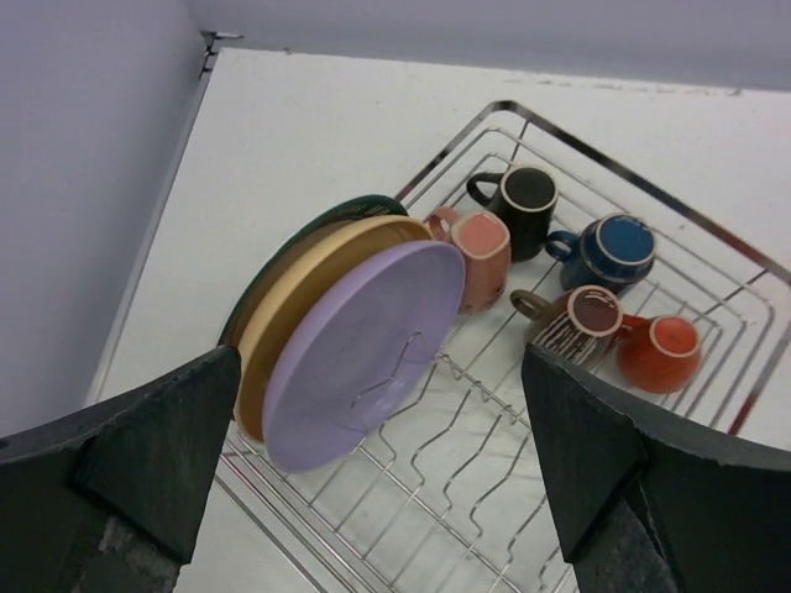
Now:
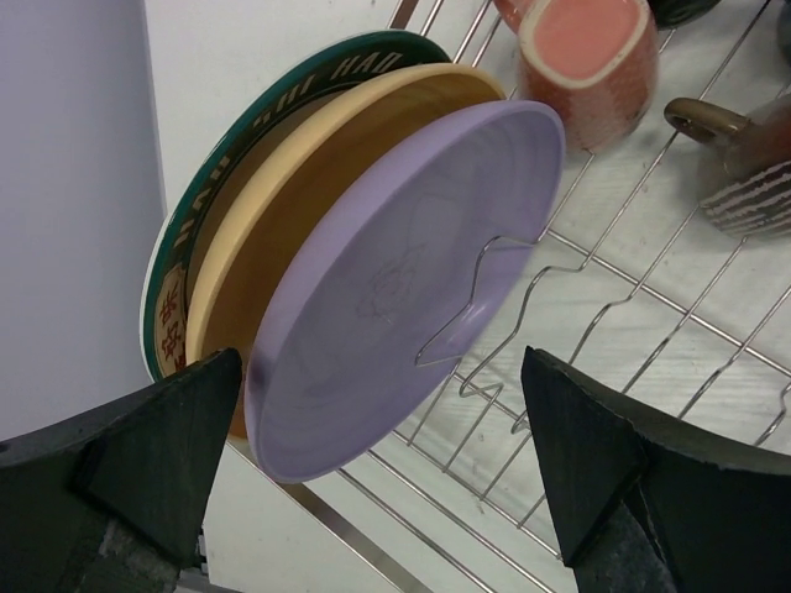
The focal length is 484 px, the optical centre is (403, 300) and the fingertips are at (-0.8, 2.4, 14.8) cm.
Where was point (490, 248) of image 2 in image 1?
[411, 343]
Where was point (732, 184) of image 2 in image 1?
[542, 330]
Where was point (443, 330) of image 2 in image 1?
[376, 388]
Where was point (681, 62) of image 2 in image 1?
[516, 283]
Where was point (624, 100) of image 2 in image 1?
[493, 278]
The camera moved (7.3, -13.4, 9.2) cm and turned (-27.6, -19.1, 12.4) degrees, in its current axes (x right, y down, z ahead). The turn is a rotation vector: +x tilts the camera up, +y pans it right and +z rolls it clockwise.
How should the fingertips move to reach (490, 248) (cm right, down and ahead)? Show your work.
Match in image 1: (411, 343)
Lens distortion: small
Corrected for the turn = (411, 343) rotated by (27.6, 19.1, -12.4) degrees = (572, 70)
Shift in y = 70 - 248 = -178 px
Pixels from centre = 70 - 300 = -230 px
Depth = (focal length * move down - pixels from centre * move ahead) / shift = (484 * (-13.4) - (-230) * 9.2) / (-178) = (-6485.6 - (-2116)) / (-178) = -4369.6 / (-178) = 24.5 cm
Right of the camera = (x - centre x) * depth / focal length = (490 - 403) * 24.5 / 484 = 4.4 cm
Down from the camera = (y - centre y) * depth / focal length = (248 - 300) * 24.5 / 484 = -2.6 cm
Offset = (right, down, depth) - fingertips = (4.4, -2.6, 24.5) - (-0.8, 2.4, 14.8) = (5.2, -5.0, 9.7) cm
Between the fingers? no
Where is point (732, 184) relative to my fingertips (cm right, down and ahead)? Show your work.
Match in image 1: (542, 330)
Lens distortion: small
Corrected for the turn = (542, 330) rotated by (27.6, 19.1, -12.4) degrees = (752, 0)
Shift in y = 0 - 184 = -184 px
Pixels from centre = 0 - 300 = -300 px
Depth = (focal length * move down - pixels from centre * move ahead) / shift = (484 * (-13.4) - (-300) * 9.2) / (-184) = (-6485.6 - (-2760)) / (-184) = -3725.6 / (-184) = 20.2 cm
Right of the camera ~ 13.9 cm
Down from the camera ~ -4.9 cm
Offset = (right, down, depth) - fingertips = (13.9, -4.9, 20.2) - (-0.8, 2.4, 14.8) = (14.7, -7.3, 5.4) cm
Between the fingers? no
